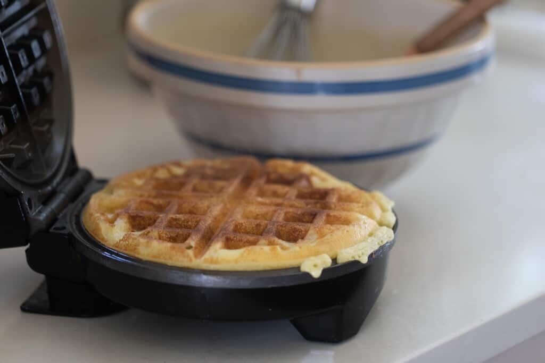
| the waffle iron foot at (68, 300) observed depth | 0.67 m |
| physical length of the waffle at (235, 213) | 0.19 m |
| the black plastic housing at (201, 288) real-world length | 0.20 m |
